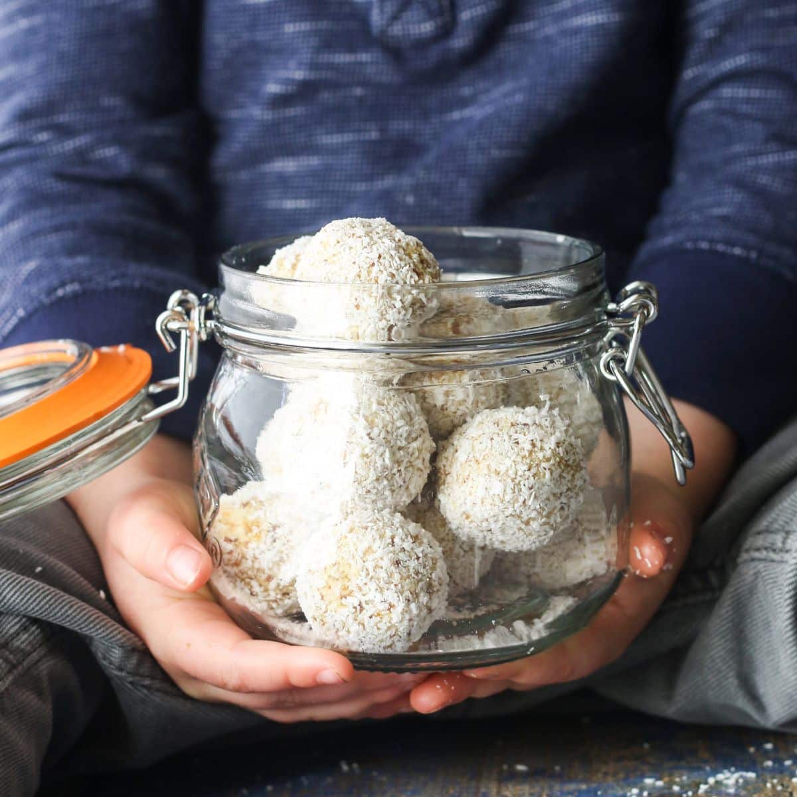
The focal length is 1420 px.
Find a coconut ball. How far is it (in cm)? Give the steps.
Pixel: (348, 443)
Edge pixels: (260, 435), (431, 451)
Size in pixels = √((431 - 260)² + (451 - 435)²) = 172 px
Physical size ≈ 4.0 cm
Depth = focal length · physical size / size in pixels = 1420 · 4.0 / 172 = 33.0 cm
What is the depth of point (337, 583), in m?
0.324
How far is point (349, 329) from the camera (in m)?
0.324
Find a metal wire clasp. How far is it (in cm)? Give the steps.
Pixel: (641, 371)
Edge pixels: (618, 295), (681, 483)
Size in pixels = √((681 - 618)² + (483 - 295)²) = 198 px
Physical size ≈ 5.0 cm
Depth = focal length · physical size / size in pixels = 1420 · 5.0 / 198 = 35.9 cm
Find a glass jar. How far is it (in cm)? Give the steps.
Pixel: (426, 451)
Edge pixels: (202, 531), (649, 367)
Size in pixels = √((649 - 202)² + (531 - 367)²) = 476 px
Physical size ≈ 11.3 cm
Depth = focal length · physical size / size in pixels = 1420 · 11.3 / 476 = 33.7 cm
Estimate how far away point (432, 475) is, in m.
0.337
